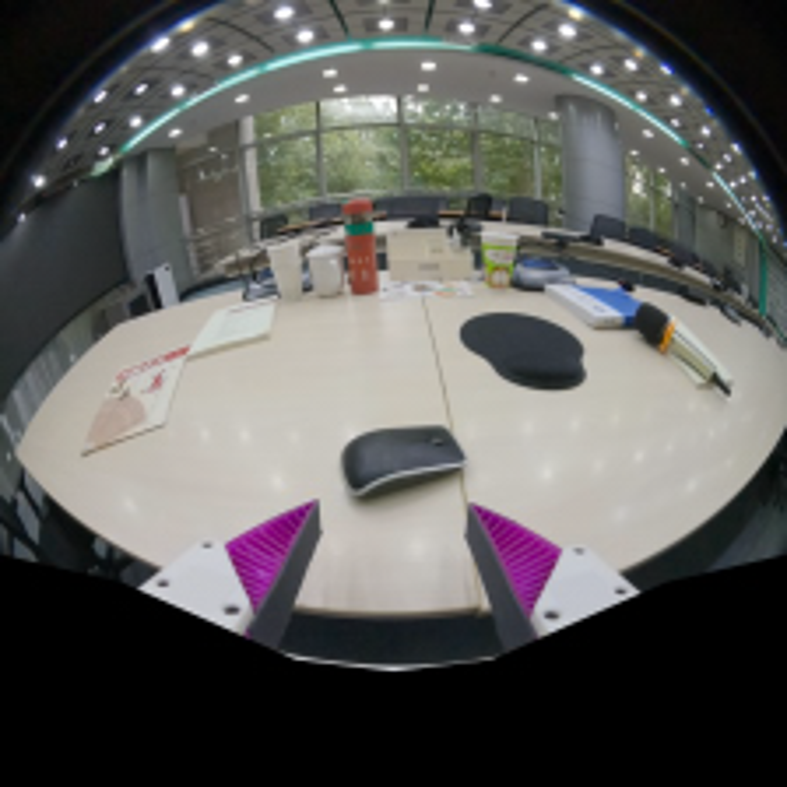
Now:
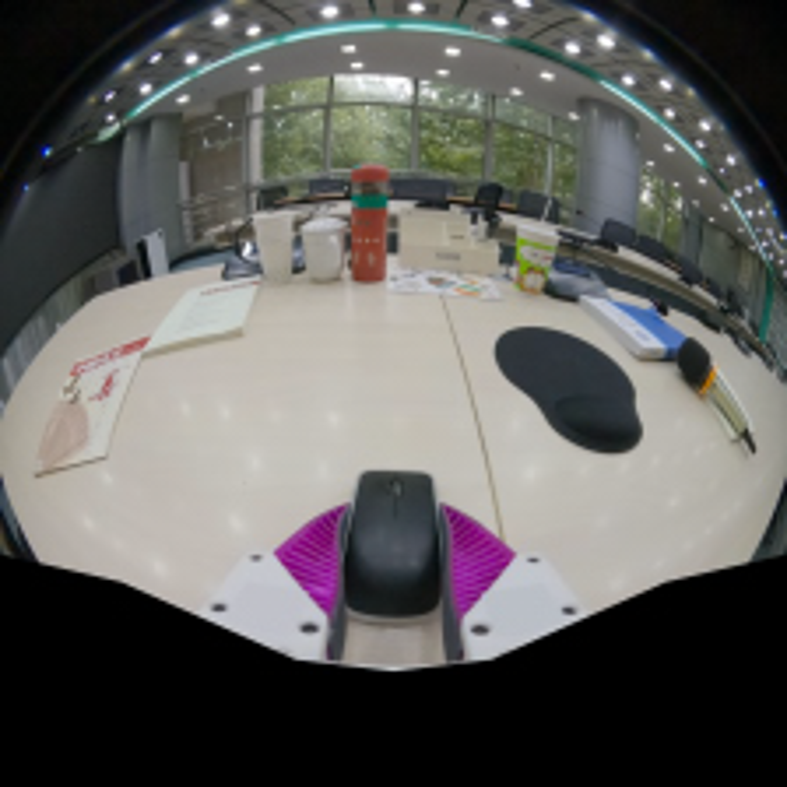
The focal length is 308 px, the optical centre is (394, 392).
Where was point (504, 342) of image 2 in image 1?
[468, 325]
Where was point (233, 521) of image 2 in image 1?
[271, 442]
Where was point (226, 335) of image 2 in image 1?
[256, 339]
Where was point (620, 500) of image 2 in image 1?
[557, 420]
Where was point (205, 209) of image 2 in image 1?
[209, 240]
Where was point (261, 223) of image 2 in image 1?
[274, 251]
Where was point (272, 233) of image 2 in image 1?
[283, 260]
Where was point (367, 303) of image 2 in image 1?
[363, 309]
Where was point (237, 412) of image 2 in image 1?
[271, 384]
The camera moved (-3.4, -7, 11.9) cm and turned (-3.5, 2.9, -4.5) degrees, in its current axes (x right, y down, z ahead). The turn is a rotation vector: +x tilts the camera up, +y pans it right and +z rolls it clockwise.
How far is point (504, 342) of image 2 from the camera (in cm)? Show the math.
In image 1: (468, 325)
Lens distortion: small
Without the rotation = (468, 325) rotated by (3.5, -2.9, 4.5) degrees = (458, 311)
Parallax in x = 458 − 504 = -46 px
Pixels from centre = 458 − 394 = 64 px
Depth = (focal length × move right − pixels from centre × move ahead) ÷ parallax = (308 × (-3.4) − 64 × 11.9) ÷ (-46) = (-1047.2 − 761.6) ÷ (-46) = -1808.8 ÷ (-46) = 39.3 cm
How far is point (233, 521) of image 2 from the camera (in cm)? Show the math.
In image 1: (271, 442)
Lens distortion: too large to triangulate
Estimated depth ≈ 18.6 cm
